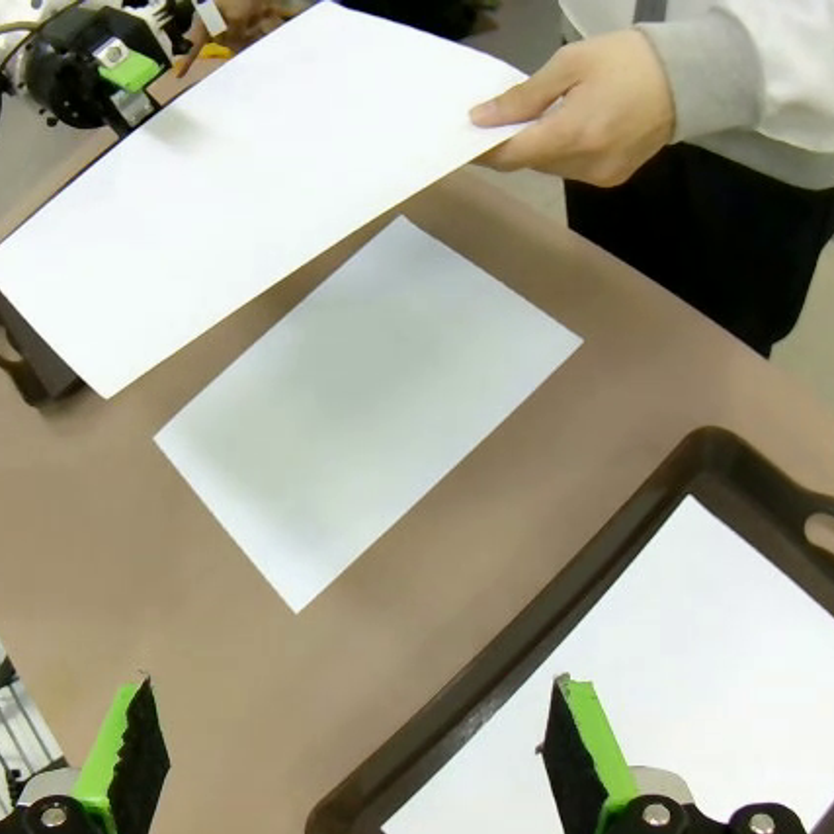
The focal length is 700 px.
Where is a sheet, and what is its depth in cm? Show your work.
Position in the image: (340, 418)
Opposite edges: (224, 526), (492, 277)
Size in pixels = √((492 − 224)² + (526 − 277)²) = 366 px
True size ≈ 29.4 cm
Distance from the camera = focal length × true size / size in pixels = 700 × 29.4 / 366 = 56.2 cm
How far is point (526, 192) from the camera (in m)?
1.713
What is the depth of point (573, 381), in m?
0.501
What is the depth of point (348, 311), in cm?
57.8
